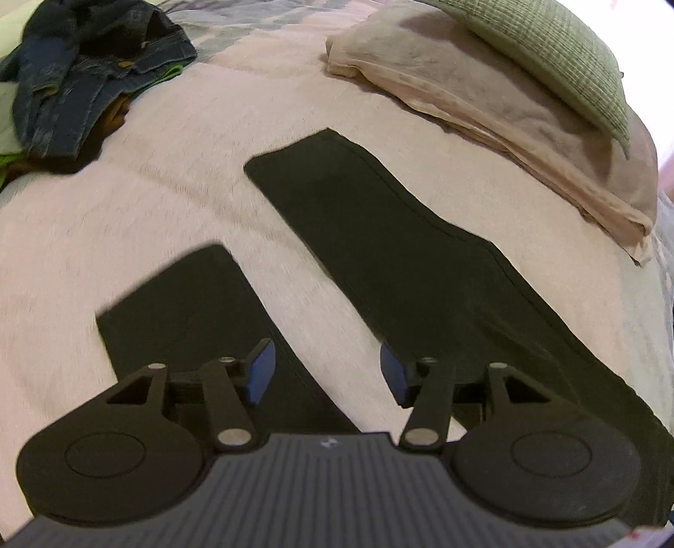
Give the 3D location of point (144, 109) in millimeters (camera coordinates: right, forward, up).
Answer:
(-284, 380, 247)

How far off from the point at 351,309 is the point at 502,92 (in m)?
0.430

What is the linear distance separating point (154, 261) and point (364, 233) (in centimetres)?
20.6

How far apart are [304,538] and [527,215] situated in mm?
481

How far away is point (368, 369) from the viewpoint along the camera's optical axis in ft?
0.851

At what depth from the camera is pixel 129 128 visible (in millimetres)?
356

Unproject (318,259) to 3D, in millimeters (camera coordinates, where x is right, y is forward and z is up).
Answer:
(-17, 306, 14)

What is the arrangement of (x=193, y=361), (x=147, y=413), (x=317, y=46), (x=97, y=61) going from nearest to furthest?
(x=147, y=413), (x=193, y=361), (x=97, y=61), (x=317, y=46)

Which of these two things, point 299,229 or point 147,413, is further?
point 299,229

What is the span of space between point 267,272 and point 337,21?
78.5 centimetres

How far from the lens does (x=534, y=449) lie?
53 mm

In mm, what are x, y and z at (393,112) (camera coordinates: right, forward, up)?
(90, 470, 257)

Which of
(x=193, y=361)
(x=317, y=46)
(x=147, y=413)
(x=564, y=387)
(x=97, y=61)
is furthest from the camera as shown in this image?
(x=317, y=46)

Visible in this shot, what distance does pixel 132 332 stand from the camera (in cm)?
22.6

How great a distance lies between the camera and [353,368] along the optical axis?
0.258 meters

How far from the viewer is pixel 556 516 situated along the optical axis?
0.113ft

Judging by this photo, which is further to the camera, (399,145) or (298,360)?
(399,145)

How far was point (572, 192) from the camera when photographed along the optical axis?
45.0cm

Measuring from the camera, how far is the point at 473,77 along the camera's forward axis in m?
0.418

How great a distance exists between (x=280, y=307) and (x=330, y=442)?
21.6 centimetres

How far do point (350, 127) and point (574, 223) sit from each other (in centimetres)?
39.7

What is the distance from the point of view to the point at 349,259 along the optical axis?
0.310 metres

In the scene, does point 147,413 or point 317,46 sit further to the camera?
point 317,46
